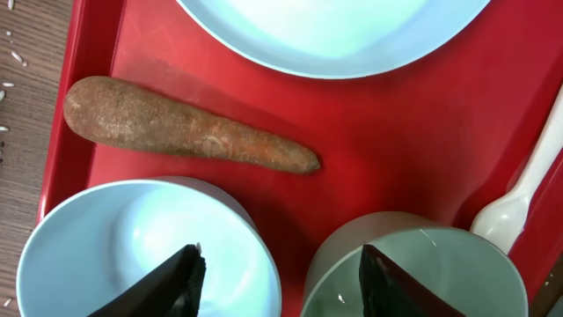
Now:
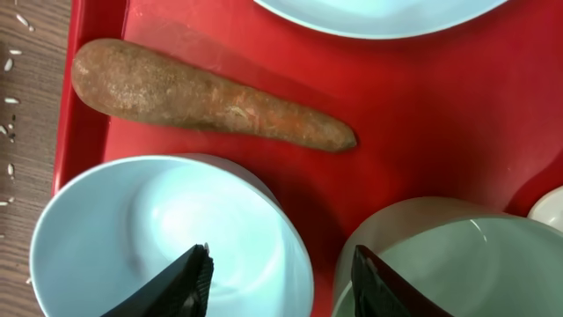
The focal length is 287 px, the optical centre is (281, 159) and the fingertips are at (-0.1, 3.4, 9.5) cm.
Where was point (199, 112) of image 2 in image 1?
[179, 140]
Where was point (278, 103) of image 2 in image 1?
[249, 132]
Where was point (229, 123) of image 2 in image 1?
[206, 150]
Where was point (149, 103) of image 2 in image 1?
[134, 133]
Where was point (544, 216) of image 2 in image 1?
[483, 229]
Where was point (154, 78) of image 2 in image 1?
[139, 111]
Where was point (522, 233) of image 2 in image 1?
[464, 242]
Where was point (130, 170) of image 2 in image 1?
[115, 193]
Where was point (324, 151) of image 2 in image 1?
[291, 173]
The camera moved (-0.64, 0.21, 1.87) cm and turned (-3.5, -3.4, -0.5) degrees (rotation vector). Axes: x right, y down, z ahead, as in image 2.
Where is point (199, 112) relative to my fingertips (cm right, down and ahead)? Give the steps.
In image 1: (179, 140)
Lens distortion: small
Corrected for the turn = (179, 140) rotated by (3.5, 3.4, 0.5) degrees = (198, 122)
Disparity in y = 122 - 112 = 10 px
Pixels from centre = 122 - 159 = -37 px
Depth = (focal length * move down - pixels from centre * move ahead) / disparity = (287 * 0.21 - (-37) * 1.87) / 10 = (60.27 - (-69.19)) / 10 = 129.46 / 10 = 12.9 cm
Right of the camera = (x - centre x) * depth / focal length = (199 - 281) * 12.9 / 287 = -3.7 cm
Down from the camera = (y - centre y) * depth / focal length = (112 - 159) * 12.9 / 287 = -2.1 cm
From the fingertips = (right, down, depth) - fingertips = (-3.7, -2.1, 12.9) - (-0.1, 3.4, 9.5) = (-3.6, -5.5, 3.4) cm
Between the fingers? no
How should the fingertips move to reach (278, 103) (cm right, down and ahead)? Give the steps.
In image 1: (249, 132)
Lens distortion: small
Corrected for the turn = (249, 132) rotated by (3.5, 3.4, 0.5) degrees = (266, 114)
Disparity in x = 266 - 278 = -12 px
Pixels from centre = 266 - 281 = -15 px
Depth = (focal length * move right - pixels from centre * move ahead) / disparity = (287 * (-0.64) - (-15) * 1.87) / (-12) = (-183.68 - (-28.05)) / (-12) = -155.63 / (-12) = 13.0 cm
Right of the camera = (x - centre x) * depth / focal length = (278 - 281) * 13.0 / 287 = -0.1 cm
Down from the camera = (y - centre y) * depth / focal length = (103 - 159) * 13.0 / 287 = -2.5 cm
From the fingertips = (right, down, depth) - fingertips = (-0.1, -2.5, 13.0) - (-0.1, 3.4, 9.5) = (0.0, -5.9, 3.5) cm
Between the fingers? no
